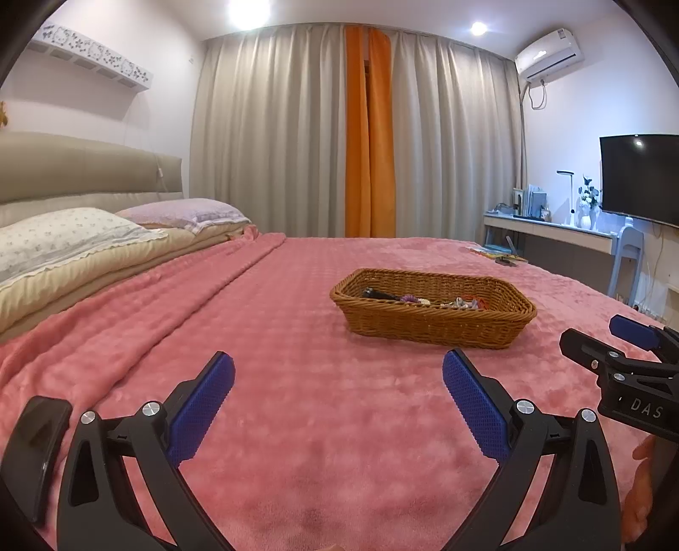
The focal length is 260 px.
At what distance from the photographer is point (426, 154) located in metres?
1.975

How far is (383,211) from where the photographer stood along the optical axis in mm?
2065

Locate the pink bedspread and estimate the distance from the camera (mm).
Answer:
(296,407), 219 mm

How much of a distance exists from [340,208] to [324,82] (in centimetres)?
113.7

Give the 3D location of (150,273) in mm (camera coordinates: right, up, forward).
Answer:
(-465, 19, 523)

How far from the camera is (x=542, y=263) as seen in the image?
1757mm

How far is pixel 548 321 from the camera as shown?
1.192ft

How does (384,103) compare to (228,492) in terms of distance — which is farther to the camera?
(384,103)

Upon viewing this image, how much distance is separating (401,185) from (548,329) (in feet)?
6.351

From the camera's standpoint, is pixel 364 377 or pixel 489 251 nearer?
pixel 364 377

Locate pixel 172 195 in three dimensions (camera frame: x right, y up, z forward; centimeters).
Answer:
(-109.1, 55.6, 138.6)

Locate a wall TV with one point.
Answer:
(640, 178)

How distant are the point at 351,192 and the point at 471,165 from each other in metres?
1.130

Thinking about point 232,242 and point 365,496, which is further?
point 232,242

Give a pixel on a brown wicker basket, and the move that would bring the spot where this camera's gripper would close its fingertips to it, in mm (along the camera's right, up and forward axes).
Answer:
(432, 324), offset (119, -21, 185)

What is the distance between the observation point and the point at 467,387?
0.085 metres

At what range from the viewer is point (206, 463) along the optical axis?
0.143 m

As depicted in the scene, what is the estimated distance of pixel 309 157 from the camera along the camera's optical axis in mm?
1933

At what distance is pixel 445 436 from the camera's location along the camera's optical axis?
0.579 feet

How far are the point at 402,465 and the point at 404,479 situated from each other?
13mm
